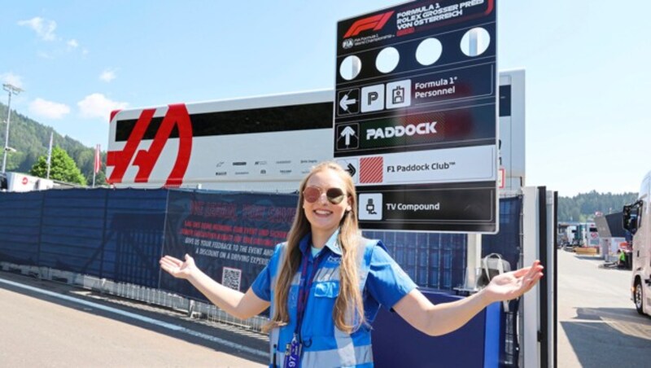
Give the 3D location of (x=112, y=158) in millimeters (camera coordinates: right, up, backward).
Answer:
(-5533, 667, -11695)

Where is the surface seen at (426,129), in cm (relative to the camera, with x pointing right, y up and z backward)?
(80, 43, -356)

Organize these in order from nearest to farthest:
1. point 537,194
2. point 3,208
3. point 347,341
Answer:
1. point 347,341
2. point 537,194
3. point 3,208

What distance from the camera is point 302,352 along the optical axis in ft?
5.61

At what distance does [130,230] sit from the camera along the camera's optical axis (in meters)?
8.24

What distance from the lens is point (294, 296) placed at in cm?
180

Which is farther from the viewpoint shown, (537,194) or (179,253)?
(179,253)

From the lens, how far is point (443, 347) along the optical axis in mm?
2430

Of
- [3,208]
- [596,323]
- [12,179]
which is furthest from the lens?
[12,179]

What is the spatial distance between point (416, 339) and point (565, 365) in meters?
4.80

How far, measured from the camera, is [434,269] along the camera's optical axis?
435 centimetres

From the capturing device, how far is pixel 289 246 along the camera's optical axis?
77.8 inches

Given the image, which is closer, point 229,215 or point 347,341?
point 347,341

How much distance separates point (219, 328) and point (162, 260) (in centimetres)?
467

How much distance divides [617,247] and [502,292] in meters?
34.7

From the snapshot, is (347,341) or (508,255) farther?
(508,255)

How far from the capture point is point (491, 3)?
3.28 m

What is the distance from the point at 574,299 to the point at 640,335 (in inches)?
197

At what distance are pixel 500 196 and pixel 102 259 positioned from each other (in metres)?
7.60

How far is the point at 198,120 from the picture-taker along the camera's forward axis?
10.4 metres

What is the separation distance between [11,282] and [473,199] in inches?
402

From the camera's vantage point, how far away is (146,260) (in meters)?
7.93

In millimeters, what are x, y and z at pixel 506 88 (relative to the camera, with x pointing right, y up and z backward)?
(2834, 1496, -7039)
